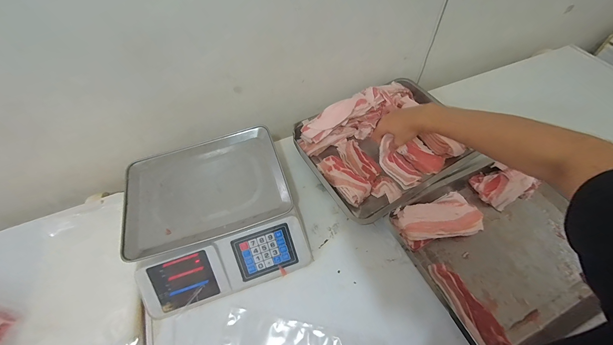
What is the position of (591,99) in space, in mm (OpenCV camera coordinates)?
(894, -227, 808)

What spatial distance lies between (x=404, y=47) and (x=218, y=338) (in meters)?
0.872

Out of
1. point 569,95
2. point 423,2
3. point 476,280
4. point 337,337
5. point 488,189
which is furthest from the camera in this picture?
point 569,95

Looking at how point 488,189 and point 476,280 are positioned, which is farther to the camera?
point 488,189

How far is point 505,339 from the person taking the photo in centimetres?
46.1

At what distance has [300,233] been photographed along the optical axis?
538mm

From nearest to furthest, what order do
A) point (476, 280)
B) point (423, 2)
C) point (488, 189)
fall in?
point (476, 280), point (488, 189), point (423, 2)

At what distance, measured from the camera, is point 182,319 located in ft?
1.664

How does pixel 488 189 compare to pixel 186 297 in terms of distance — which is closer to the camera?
pixel 186 297

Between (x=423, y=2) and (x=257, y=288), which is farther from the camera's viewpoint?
(x=423, y=2)

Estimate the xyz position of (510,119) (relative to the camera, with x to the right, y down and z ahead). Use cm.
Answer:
(33.3, -8.6, 42.0)

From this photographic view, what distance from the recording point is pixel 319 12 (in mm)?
711

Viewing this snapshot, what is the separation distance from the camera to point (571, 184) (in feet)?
1.153

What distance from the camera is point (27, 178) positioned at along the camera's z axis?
2.086 ft

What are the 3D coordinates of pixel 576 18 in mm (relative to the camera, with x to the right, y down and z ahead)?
(1144, -653, 1091)

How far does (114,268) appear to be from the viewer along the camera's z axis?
58.0 cm

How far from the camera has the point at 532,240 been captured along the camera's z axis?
0.570 metres

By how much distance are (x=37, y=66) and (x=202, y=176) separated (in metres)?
0.365

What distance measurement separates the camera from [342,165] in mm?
647

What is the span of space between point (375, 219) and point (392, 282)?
0.131 metres

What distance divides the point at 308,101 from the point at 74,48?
1.839ft

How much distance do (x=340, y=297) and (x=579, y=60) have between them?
1.114 meters

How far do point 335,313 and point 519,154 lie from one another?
0.420 m
